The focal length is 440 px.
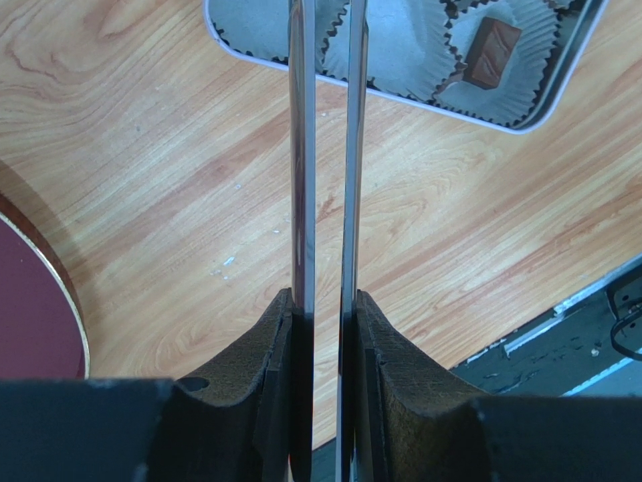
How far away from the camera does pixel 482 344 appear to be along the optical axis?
15.13 inches

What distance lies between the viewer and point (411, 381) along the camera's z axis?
0.243 feet

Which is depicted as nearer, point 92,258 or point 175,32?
point 175,32

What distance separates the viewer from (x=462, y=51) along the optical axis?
23.9 centimetres

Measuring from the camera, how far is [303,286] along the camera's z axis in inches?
4.61

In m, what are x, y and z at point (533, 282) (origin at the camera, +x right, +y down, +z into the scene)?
(0.180, 0.035, 0.361)

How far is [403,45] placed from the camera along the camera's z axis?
0.757ft

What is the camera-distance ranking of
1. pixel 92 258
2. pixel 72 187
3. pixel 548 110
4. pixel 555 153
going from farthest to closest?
pixel 555 153 → pixel 92 258 → pixel 72 187 → pixel 548 110

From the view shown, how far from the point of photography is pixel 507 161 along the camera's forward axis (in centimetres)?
30.2

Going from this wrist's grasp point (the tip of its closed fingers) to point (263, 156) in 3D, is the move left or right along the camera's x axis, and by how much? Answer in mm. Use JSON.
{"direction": "left", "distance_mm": 37}

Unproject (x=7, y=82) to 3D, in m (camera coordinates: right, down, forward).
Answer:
(-0.161, -0.081, 0.224)

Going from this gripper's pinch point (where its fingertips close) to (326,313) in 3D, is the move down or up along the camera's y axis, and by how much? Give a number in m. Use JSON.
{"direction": "down", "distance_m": 0.036}

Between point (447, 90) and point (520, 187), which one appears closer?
point (447, 90)

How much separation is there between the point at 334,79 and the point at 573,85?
0.564 ft

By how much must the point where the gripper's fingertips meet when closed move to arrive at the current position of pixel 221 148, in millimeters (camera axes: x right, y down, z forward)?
(-61, -75, 112)

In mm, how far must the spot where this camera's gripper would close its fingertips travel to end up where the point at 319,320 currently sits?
192

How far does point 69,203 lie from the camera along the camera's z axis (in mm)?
258

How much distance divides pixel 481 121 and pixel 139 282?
0.233 m

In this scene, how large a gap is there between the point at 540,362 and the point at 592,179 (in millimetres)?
182

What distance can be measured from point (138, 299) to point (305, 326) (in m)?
0.223

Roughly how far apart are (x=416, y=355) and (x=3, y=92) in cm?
25.0

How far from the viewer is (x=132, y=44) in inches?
8.92

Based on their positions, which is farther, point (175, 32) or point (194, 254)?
point (194, 254)

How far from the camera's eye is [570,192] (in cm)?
32.5

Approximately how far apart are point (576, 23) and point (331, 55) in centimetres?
12.7

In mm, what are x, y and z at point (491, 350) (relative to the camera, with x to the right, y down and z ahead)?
(154, 99, 388)

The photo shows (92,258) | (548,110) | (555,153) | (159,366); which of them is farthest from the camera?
(159,366)
